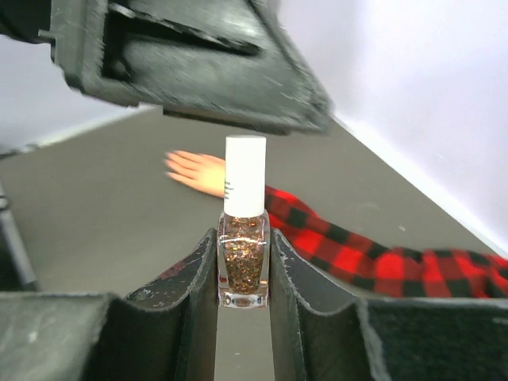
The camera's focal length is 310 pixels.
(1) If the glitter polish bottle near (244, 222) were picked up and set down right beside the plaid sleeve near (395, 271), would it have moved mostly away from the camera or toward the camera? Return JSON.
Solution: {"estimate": "away from the camera"}
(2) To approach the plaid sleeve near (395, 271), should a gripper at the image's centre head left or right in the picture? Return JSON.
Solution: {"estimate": "right"}
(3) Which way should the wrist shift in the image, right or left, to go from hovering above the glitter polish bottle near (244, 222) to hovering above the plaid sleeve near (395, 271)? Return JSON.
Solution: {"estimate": "right"}
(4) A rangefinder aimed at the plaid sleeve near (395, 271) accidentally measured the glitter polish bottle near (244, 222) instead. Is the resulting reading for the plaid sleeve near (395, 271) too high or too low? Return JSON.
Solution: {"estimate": "too low"}
